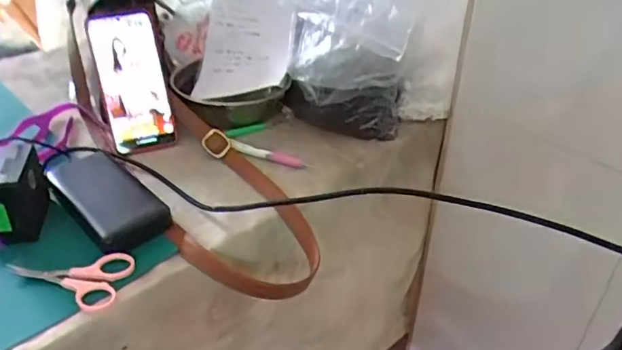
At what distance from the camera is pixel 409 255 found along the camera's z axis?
0.793 meters

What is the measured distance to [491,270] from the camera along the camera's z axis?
73.9 cm

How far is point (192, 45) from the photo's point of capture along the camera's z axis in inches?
29.67

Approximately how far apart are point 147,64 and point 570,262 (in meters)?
0.580

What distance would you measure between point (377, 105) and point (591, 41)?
0.274 m

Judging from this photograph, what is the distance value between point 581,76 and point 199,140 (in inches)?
16.73

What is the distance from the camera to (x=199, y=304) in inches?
20.25

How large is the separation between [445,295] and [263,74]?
45.7 centimetres

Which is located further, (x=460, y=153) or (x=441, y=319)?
(x=441, y=319)

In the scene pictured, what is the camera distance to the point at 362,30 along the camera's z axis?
585mm

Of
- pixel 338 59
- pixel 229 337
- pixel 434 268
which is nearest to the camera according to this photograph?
pixel 229 337

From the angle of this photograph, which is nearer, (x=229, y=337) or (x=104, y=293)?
(x=104, y=293)

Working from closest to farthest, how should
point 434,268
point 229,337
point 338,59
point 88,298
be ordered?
point 88,298 < point 229,337 < point 338,59 < point 434,268

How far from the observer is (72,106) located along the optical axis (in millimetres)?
708

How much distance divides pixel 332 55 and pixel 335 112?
70mm

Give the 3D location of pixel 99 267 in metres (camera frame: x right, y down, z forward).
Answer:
(-0.192, 0.084, 0.476)

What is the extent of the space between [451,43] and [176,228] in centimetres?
41.7

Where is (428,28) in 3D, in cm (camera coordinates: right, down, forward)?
(13.8, -17.1, 61.3)

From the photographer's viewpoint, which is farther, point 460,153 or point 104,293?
point 460,153

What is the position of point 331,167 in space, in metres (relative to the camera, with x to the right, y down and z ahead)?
(0.024, -0.009, 0.612)

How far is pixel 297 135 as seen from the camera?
653mm

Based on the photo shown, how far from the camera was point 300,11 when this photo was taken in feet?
2.116

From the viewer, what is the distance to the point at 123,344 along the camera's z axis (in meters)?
0.472
